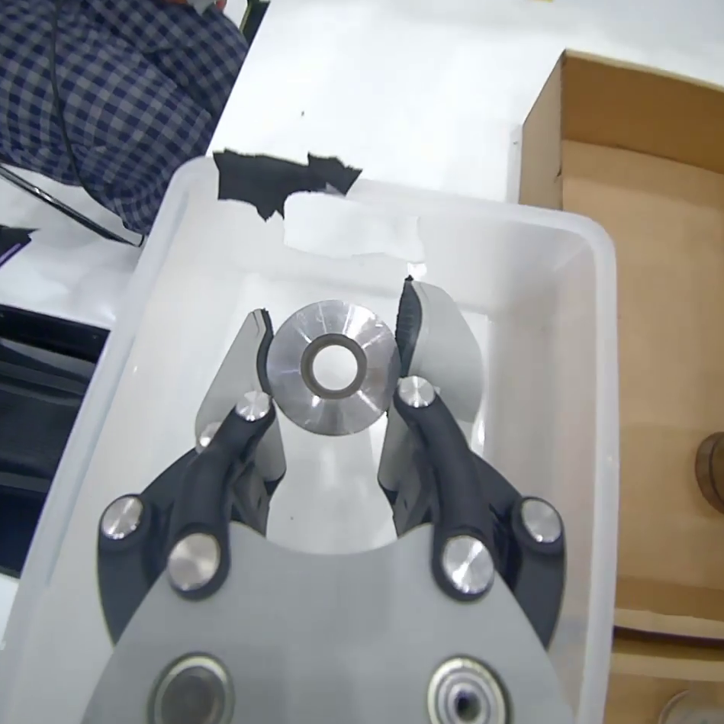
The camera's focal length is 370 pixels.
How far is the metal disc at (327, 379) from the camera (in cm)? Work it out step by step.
True span: about 4.0 cm
Edges: (311, 431), (353, 304)
Span in pixels = sqrt((353 - 311)^2 + (431 - 304)^2) = 134 px
Depth = focal length * true span / span in pixels = 370 * 4.0 / 134 = 11.0 cm
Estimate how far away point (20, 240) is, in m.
0.530
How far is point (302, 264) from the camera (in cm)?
24.0
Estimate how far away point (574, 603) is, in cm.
11.7
